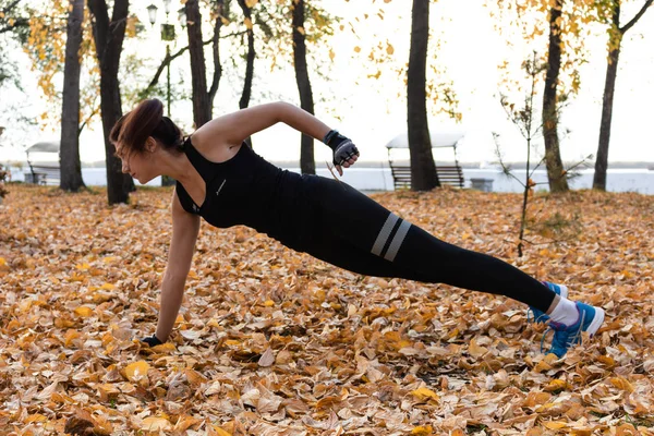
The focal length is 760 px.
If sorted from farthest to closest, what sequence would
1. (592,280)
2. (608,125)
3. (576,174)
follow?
(608,125) → (576,174) → (592,280)

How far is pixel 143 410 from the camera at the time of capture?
10.4 ft

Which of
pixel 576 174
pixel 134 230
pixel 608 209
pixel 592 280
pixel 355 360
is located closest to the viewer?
pixel 355 360

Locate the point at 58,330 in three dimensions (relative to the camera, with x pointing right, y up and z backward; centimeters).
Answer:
(-162, -68, -459)

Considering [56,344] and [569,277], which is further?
[569,277]

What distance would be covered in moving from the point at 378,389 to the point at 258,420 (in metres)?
0.62

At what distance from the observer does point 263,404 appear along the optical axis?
10.5 feet

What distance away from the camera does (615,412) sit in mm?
2969

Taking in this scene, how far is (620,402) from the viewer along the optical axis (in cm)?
304

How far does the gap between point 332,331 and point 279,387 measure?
1014mm

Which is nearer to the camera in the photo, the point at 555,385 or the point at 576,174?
the point at 555,385

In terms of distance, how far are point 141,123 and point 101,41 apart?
1042cm

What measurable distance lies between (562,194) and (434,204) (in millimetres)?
3234

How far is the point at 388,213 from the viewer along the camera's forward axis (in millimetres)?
3572

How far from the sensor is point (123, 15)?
1348 centimetres

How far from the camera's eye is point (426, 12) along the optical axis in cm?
1527

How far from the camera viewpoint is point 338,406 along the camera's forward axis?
3.17m

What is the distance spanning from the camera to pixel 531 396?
3.07 metres

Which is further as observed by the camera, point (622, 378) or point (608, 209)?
point (608, 209)

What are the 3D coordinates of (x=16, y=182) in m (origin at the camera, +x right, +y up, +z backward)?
(-10.10, 1.15, -24.84)

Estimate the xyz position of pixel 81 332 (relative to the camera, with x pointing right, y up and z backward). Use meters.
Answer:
(-1.44, -0.68, -4.48)

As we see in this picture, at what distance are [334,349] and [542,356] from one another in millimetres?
1081

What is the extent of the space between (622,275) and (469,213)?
19.4 ft
